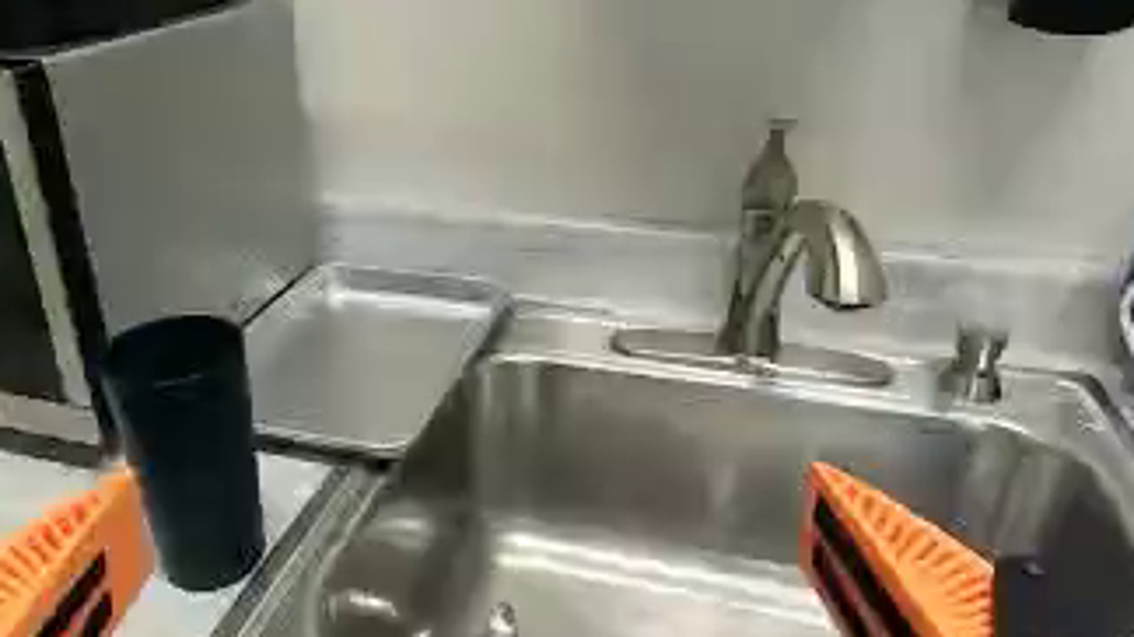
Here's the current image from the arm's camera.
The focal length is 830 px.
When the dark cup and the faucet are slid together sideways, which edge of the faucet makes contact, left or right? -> Left
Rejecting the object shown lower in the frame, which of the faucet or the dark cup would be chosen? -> The faucet
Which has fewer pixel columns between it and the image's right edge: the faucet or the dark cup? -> The faucet
